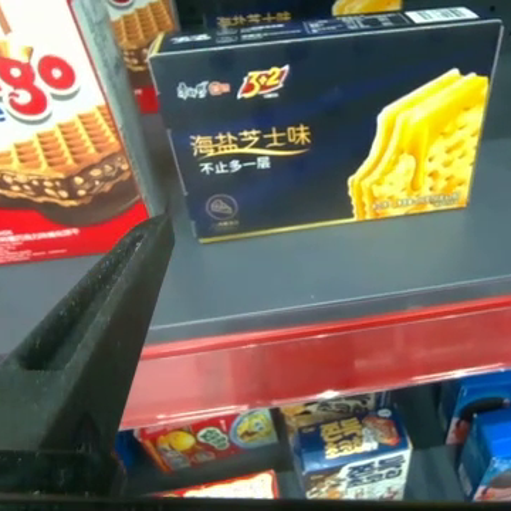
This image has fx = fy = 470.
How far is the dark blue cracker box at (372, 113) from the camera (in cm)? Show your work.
True size: about 14.8 cm
Edges: (171, 140), (488, 98)
Apparent size = sqrt((488 - 171)^2 + (140 - 98)^2) = 320 px
Distance = focal length * true size / apparent size = 470 * 14.8 / 320 = 21.7 cm
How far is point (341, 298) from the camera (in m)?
0.210
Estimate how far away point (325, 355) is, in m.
0.213
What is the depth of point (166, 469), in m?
0.549
